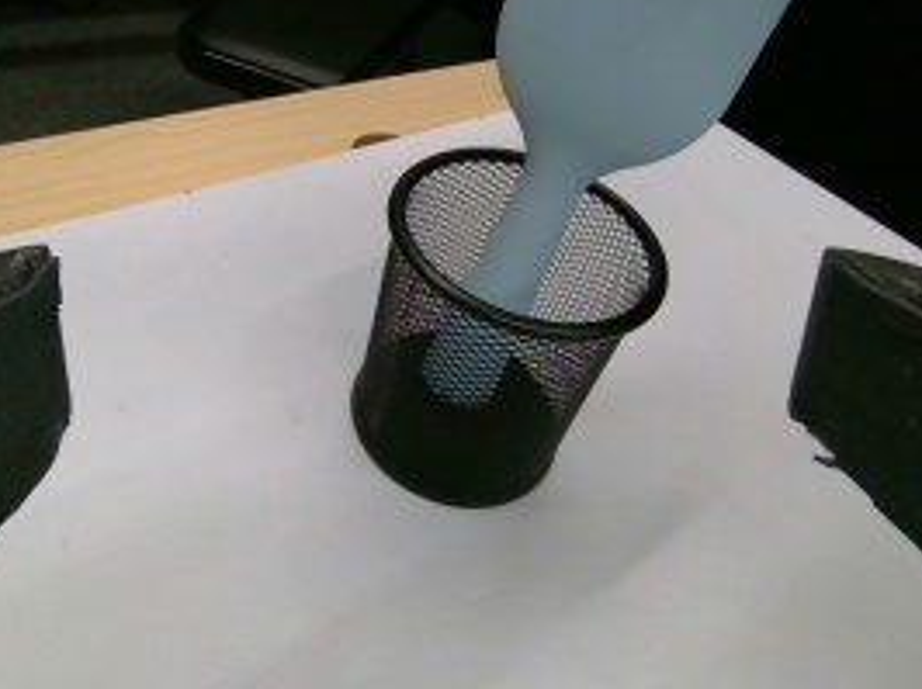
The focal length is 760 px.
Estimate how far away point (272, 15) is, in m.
1.075
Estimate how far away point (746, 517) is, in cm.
29.5
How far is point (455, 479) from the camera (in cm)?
26.4
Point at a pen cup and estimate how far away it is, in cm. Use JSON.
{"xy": [466, 455], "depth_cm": 25.5}
